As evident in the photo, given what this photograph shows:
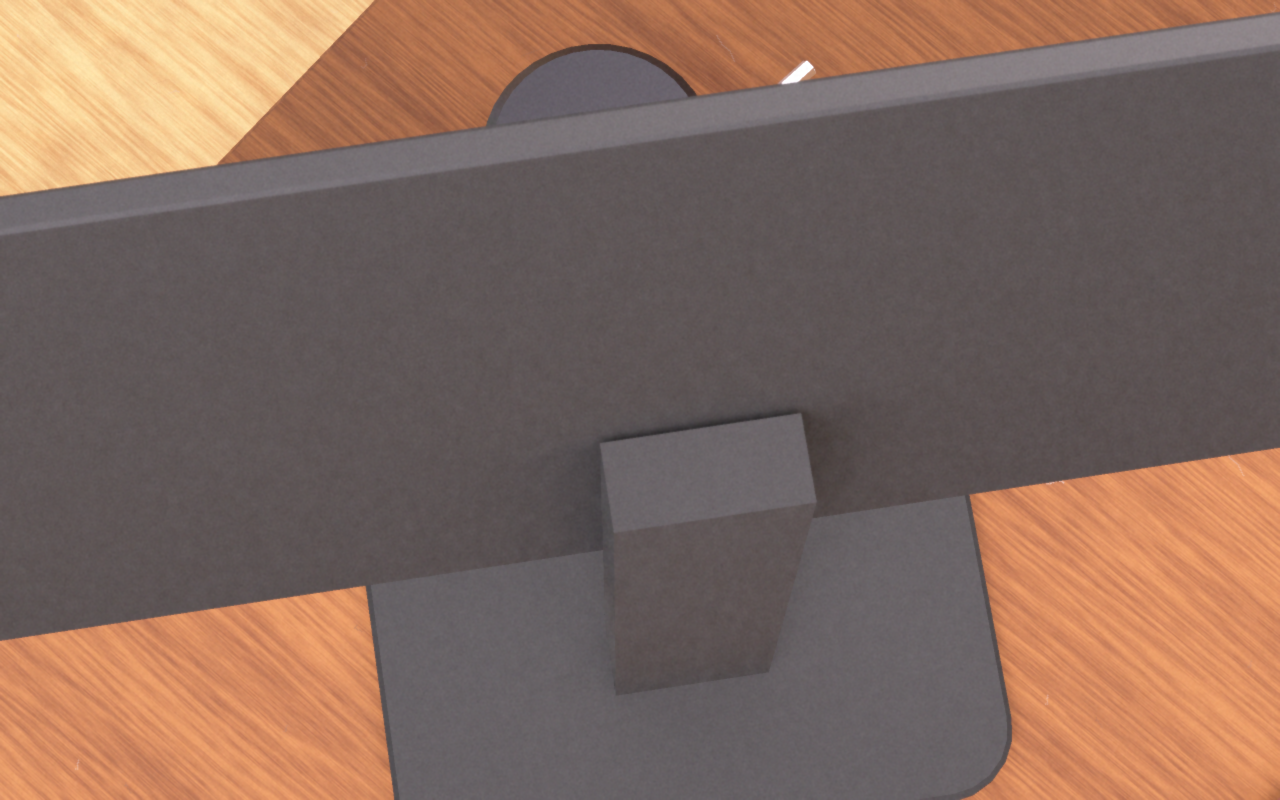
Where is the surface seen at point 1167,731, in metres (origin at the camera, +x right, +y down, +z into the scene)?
(0.188, 0.118, 1.070)

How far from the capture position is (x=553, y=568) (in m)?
1.074

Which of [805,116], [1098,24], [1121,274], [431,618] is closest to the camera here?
[805,116]

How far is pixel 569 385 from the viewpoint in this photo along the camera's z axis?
75.1cm

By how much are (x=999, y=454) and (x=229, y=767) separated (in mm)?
322

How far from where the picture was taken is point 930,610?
107.1 cm

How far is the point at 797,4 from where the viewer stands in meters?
1.140

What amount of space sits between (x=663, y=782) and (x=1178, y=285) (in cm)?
36.8

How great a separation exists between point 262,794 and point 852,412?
335mm

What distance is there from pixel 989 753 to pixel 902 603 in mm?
61

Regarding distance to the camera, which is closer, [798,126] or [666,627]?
[798,126]

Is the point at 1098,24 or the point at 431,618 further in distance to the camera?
the point at 1098,24

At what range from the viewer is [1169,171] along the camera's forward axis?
2.156 ft

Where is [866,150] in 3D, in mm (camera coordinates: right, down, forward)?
(46, -51, 612)

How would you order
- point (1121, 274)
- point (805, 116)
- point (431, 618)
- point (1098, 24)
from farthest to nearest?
1. point (1098, 24)
2. point (431, 618)
3. point (1121, 274)
4. point (805, 116)

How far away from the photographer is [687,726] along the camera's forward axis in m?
1.059

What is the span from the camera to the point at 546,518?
2.928ft

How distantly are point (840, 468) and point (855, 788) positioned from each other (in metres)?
0.203

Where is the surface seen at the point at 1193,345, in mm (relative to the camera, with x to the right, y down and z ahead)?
(150, -15, 811)

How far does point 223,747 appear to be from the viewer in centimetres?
106.6

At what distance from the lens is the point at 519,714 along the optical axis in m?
1.060

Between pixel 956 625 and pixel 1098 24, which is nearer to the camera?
pixel 956 625

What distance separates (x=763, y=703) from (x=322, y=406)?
0.365 meters
